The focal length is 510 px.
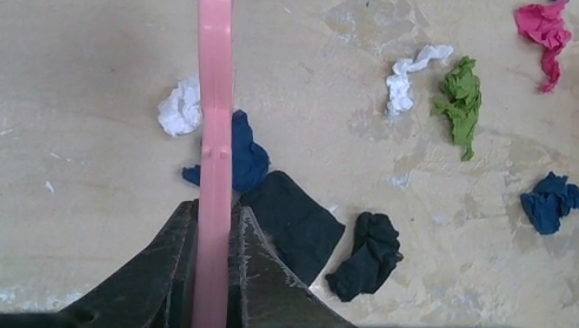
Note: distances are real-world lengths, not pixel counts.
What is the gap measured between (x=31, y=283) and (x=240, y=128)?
163 mm

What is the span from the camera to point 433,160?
42.6 cm

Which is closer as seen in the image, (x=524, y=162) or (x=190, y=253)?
(x=190, y=253)

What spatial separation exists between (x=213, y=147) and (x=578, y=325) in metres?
0.472

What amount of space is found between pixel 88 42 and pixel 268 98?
0.130 meters

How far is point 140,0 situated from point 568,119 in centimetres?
40.1

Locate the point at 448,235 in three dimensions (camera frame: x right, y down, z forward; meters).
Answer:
(0.129, 0.058, 0.432)

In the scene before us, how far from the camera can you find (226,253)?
0.110 metres

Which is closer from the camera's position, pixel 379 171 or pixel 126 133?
pixel 126 133

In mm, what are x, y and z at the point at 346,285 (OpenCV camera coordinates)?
(40, 88, 380)

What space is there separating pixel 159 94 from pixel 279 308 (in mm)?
278

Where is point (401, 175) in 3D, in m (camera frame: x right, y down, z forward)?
(0.088, 0.009, 0.413)

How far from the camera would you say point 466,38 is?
0.442 m

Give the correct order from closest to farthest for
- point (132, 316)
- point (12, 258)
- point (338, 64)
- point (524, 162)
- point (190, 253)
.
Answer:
point (132, 316) < point (190, 253) < point (12, 258) < point (338, 64) < point (524, 162)

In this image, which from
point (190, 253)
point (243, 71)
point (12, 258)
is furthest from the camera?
point (243, 71)

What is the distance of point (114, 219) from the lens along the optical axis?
321mm

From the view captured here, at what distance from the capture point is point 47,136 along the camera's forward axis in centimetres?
30.4

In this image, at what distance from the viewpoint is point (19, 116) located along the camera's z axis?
297 mm

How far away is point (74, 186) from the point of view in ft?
1.019

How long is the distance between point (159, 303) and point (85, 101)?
266mm

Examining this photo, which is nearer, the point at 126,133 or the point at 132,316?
the point at 132,316

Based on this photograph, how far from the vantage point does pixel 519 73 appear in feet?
1.531

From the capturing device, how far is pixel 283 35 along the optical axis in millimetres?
371
